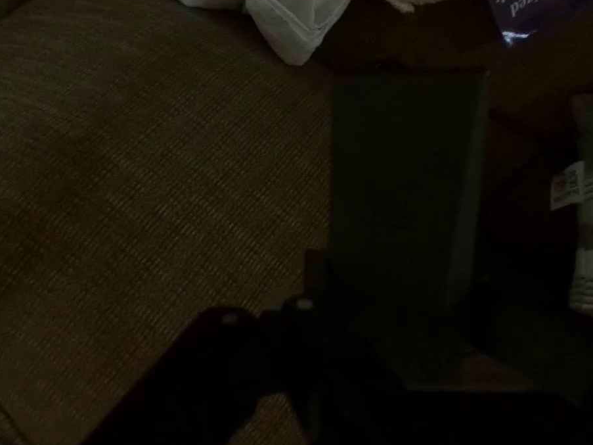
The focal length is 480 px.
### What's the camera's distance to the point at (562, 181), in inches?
The depth is 18.4 in.

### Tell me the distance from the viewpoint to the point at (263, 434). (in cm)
35.0 cm or so.

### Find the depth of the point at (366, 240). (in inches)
It's 5.9 in away.

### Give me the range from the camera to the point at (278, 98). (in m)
I'd say 0.441 m.

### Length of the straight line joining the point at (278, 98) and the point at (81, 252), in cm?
About 21.5 cm apart.

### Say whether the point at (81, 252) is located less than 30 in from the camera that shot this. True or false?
true

